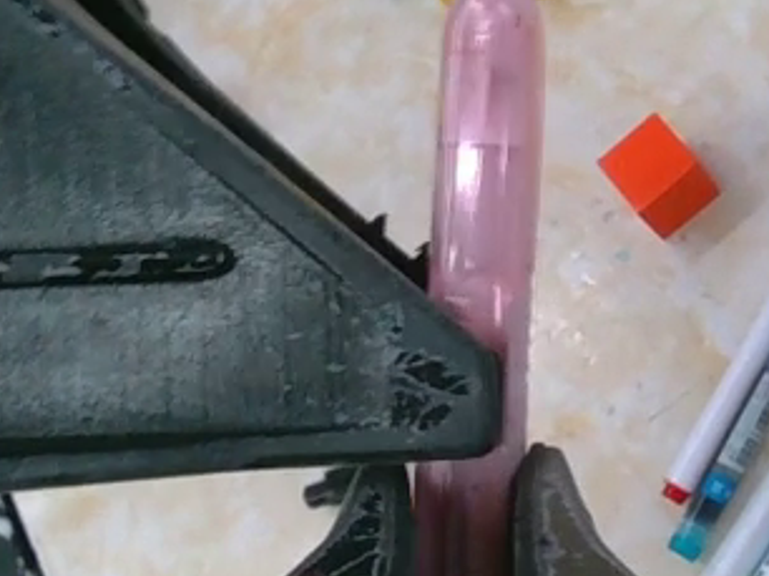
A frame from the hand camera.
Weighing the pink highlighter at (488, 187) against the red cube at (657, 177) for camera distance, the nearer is the pink highlighter.
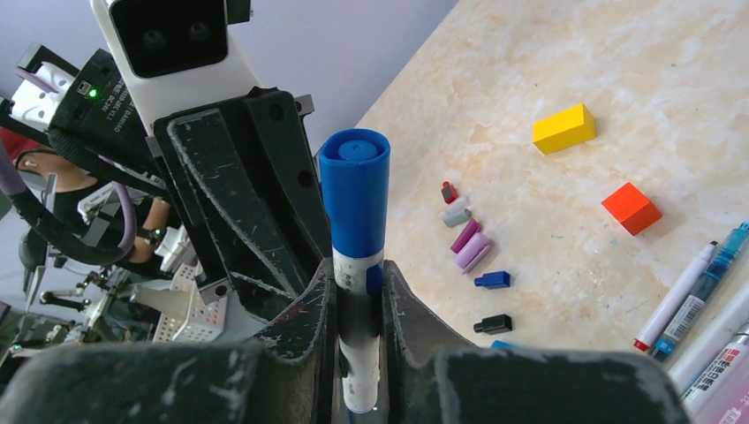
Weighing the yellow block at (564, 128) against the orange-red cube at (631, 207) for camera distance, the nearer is the orange-red cube.
